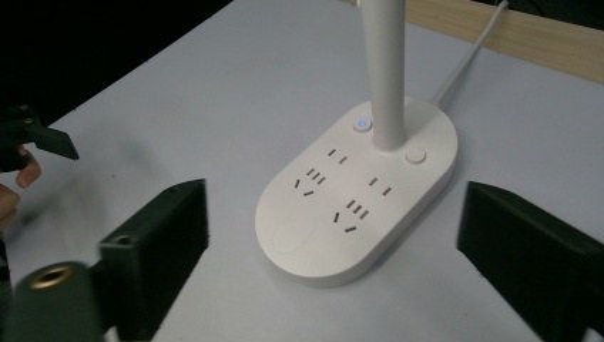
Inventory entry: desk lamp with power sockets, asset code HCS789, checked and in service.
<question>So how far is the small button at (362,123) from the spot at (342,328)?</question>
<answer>About 15.7 cm</answer>
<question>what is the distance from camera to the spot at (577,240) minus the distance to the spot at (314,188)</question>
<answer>About -17.7 cm</answer>
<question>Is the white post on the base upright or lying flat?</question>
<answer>Upright</answer>
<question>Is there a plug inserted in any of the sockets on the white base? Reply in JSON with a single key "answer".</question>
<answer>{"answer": "no"}</answer>
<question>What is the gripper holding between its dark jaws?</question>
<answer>Nothing</answer>
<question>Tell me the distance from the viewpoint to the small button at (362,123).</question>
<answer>About 26.0 cm</answer>
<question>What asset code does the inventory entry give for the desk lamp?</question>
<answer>The asset code given is HCS789.</answer>
